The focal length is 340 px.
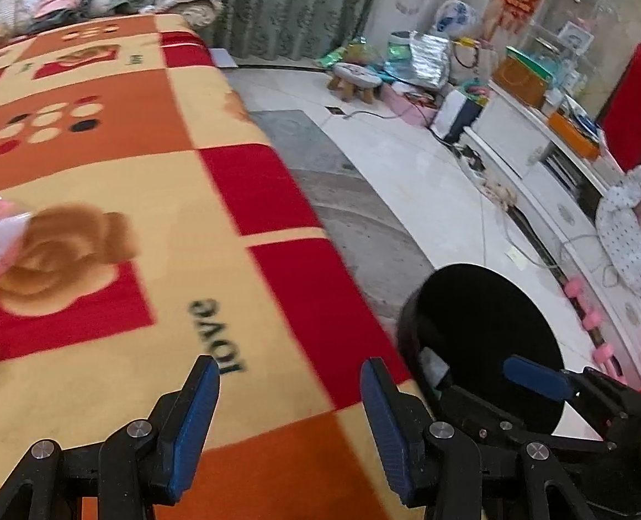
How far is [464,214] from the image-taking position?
1.301 metres

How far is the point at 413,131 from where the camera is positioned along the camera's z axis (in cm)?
167.7

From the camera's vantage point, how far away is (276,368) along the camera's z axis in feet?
0.640

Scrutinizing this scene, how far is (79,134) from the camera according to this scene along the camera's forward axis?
0.929 feet

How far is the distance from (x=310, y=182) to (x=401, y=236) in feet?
1.137

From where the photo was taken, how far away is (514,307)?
0.340 metres

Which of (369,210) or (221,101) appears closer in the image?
(221,101)

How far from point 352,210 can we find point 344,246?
168 millimetres

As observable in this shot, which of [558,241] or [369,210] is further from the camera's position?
[558,241]

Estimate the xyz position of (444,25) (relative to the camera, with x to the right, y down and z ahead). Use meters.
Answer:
(0.774, -1.412, 1.591)

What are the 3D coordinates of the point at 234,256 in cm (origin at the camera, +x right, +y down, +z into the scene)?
(-6.1, -0.3, 23.8)

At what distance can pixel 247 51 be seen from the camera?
178.0cm

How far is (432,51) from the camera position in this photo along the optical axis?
5.267ft

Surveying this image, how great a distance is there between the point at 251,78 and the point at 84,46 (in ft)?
4.177

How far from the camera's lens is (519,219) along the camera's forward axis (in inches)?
55.63

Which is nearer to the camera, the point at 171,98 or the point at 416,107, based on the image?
the point at 171,98

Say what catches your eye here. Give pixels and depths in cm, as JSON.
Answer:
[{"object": "bin", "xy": [487, 310], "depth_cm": 36.1}, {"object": "low white cabinet", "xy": [543, 156], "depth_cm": 127.0}]

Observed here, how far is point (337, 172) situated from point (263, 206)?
0.968 meters
